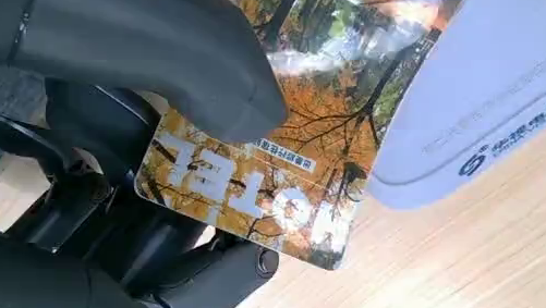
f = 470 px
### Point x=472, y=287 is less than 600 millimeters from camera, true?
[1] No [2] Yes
2

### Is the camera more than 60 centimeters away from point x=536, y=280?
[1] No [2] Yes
1

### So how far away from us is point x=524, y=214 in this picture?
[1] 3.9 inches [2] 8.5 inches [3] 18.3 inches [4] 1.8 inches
2

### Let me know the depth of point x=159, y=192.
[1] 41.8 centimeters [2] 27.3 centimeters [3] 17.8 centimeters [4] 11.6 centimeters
4

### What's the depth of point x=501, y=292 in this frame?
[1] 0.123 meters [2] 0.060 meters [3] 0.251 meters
3

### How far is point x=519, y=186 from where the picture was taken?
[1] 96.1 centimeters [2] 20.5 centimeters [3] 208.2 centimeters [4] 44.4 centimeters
2

